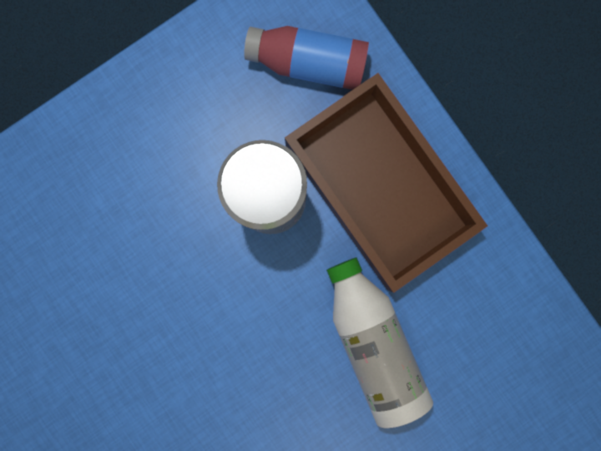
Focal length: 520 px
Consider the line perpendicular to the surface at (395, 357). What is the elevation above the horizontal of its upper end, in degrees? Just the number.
69

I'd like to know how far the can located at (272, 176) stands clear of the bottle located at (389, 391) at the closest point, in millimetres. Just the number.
51

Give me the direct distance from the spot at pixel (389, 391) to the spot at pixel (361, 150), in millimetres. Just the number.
218

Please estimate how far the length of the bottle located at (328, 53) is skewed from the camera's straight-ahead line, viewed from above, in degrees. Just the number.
78

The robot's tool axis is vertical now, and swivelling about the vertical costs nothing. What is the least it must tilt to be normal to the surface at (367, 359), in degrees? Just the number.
29

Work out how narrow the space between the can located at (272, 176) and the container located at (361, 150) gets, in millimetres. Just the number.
8

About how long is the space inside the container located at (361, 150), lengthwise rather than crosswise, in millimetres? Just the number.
153

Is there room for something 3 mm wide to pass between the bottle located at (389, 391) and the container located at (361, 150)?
Yes

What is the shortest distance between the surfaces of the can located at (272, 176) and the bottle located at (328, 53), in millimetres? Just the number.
82

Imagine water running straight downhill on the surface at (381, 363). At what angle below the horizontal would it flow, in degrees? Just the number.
7

